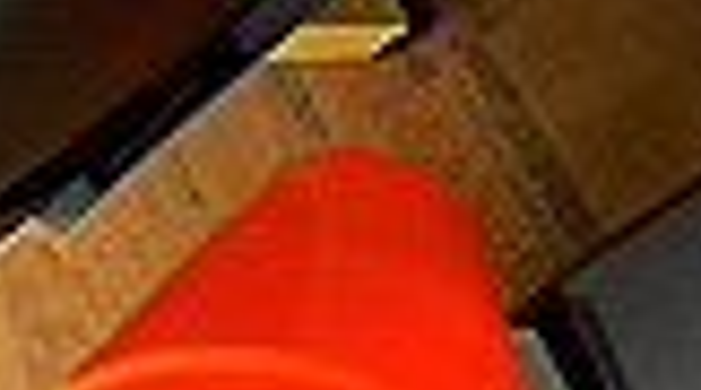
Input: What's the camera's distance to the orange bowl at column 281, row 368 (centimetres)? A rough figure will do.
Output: About 10 centimetres.
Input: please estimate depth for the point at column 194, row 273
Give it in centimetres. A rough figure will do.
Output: It's about 14 centimetres away.
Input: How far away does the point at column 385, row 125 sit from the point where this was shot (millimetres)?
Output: The point at column 385, row 125 sits about 1053 millimetres away.
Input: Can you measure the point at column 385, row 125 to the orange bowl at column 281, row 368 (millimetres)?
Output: About 962 millimetres apart.
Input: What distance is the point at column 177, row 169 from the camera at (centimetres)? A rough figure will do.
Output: It's roughly 139 centimetres from the lens.
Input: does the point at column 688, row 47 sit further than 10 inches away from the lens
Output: Yes.
